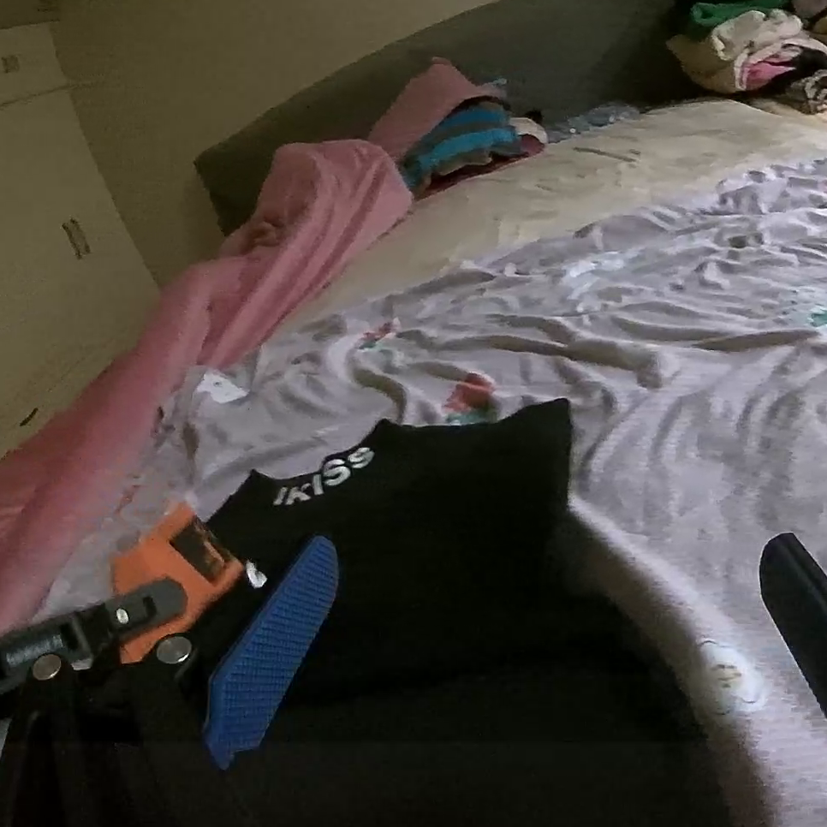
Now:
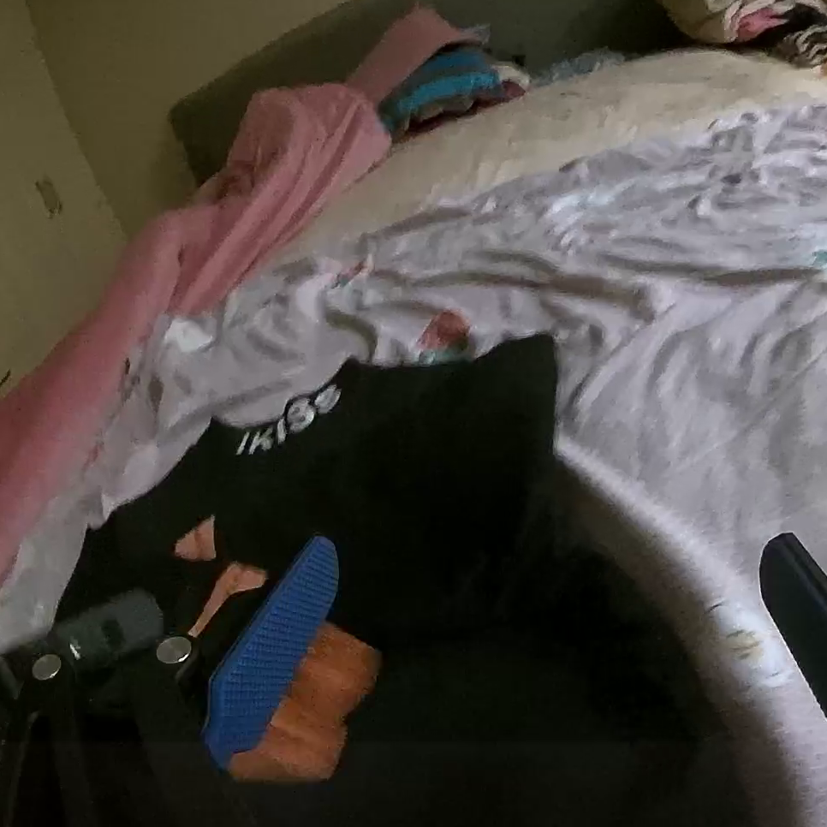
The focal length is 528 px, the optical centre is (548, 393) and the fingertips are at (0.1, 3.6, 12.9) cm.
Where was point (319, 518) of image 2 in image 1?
[355, 566]
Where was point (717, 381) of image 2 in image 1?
[716, 442]
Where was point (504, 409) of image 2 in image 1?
[523, 471]
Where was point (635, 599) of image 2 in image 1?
[633, 637]
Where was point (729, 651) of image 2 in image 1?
[714, 681]
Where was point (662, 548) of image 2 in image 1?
[659, 594]
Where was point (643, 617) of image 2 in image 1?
[641, 653]
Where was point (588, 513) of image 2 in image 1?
[595, 564]
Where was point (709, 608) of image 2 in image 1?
[698, 644]
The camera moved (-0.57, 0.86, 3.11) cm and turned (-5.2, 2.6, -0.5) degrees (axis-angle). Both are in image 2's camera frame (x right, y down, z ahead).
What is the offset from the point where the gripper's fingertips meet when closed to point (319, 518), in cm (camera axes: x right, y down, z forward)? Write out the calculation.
Match in image 1: (355, 566)
Lens distortion: too large to triangulate
Estimated depth ≈ 26.3 cm
Right of the camera ≈ -12.5 cm
Down from the camera ≈ 6.8 cm
Offset = (right, down, depth) − fingertips = (-12.5, 6.8, 26.3) − (0.1, 3.6, 12.9) = (-12.6, 3.2, 13.4) cm
Would the fingertips close on that exact spot? no
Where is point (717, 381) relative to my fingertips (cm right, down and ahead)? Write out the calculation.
Match in image 1: (716, 442)
Lens distortion: small
Without the rotation = (716, 442) rotated by (5.2, -2.6, 0.5) degrees = (689, 395)
Shift in x = 689 − 717 = -28 px
Pixels from centre = 689 − 548 = 141 px
Depth = (focal length × move right − pixels from centre × move ahead) ÷ shift = (528 × (-0.57) − 141 × 3.11) ÷ (-28) = (-300.96 − 438.51) ÷ (-28) = -739.47 ÷ (-28) = 26.4 cm
Right of the camera ≈ 8.8 cm
Down from the camera ≈ -0.6 cm
Offset = (right, down, depth) − fingertips = (8.8, -0.6, 26.4) − (0.1, 3.6, 12.9) = (8.7, -4.2, 13.5) cm
Would the fingertips close on that exact spot? no
